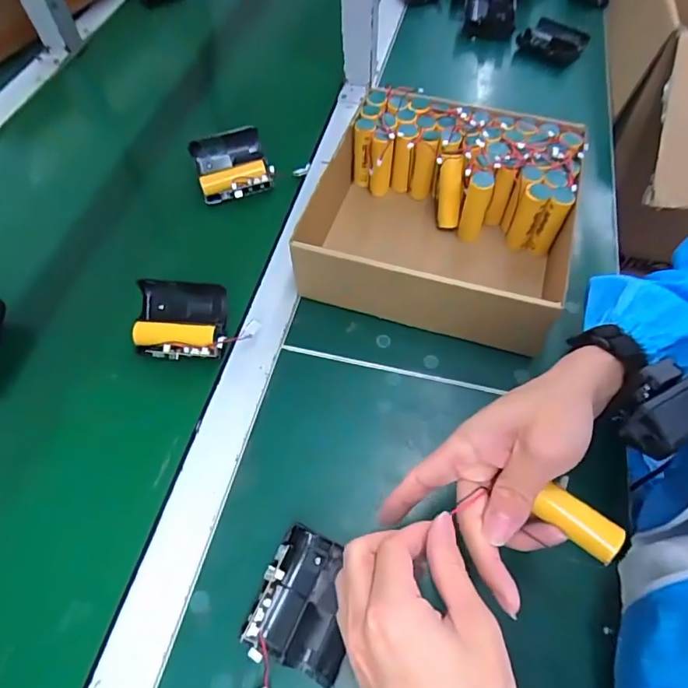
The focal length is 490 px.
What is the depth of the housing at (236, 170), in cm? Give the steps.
Endpoints: (200, 189), (273, 166)
Real size: about 8.4 cm
Apparent size = sqrt((273 - 200)^2 + (189 - 166)^2) = 77 px
Distance from the camera = focal length * real size / apparent size = 490 * 8.4 / 77 = 53.5 cm
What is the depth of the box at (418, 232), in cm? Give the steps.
Endpoints: (296, 224), (566, 292)
Real size: about 27.1 cm
Apparent size = sqrt((566 - 296)^2 + (292 - 224)^2) = 278 px
Distance from the camera = focal length * real size / apparent size = 490 * 27.1 / 278 = 47.8 cm
